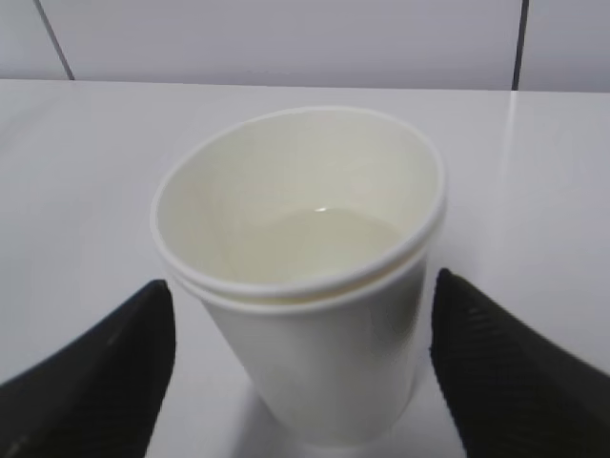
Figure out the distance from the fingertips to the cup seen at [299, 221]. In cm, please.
roughly 4.5cm
